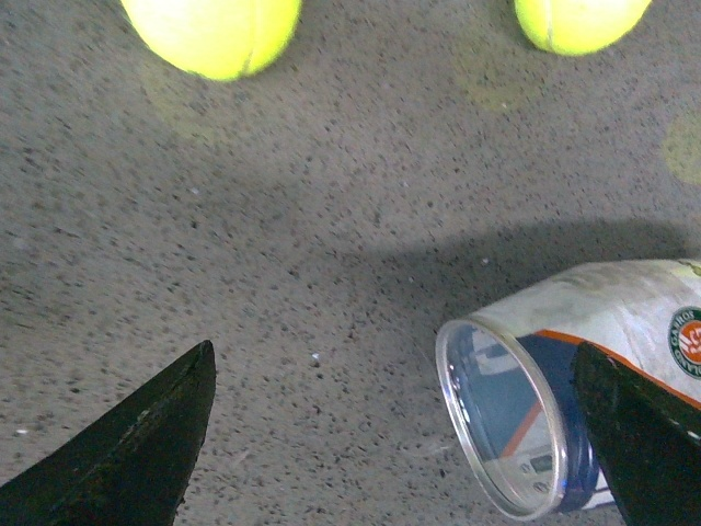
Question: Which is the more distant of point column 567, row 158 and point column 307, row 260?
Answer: point column 567, row 158

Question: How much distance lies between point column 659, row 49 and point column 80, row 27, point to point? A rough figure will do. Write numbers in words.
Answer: thirty-five centimetres

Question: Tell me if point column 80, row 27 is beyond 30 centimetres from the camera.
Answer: nope

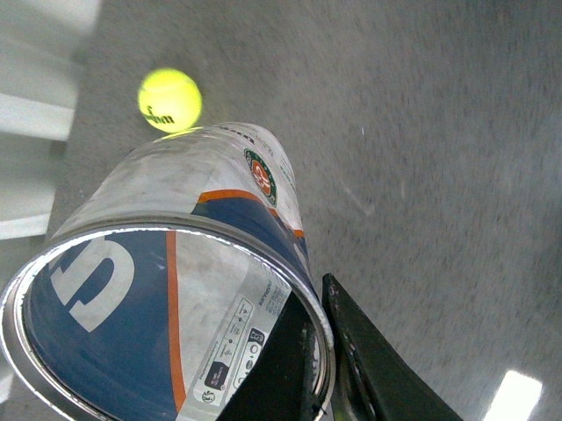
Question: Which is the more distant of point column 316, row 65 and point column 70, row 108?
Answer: point column 70, row 108

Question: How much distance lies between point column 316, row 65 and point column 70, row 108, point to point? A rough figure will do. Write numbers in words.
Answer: thirty-four centimetres

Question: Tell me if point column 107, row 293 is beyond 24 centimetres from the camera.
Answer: nope

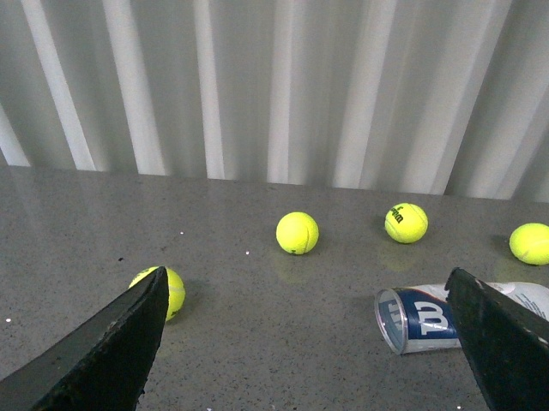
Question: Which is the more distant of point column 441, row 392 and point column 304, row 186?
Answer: point column 304, row 186

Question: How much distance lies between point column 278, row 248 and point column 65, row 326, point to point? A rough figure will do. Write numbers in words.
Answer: thirty-one centimetres

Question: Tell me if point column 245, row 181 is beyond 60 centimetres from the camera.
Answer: yep

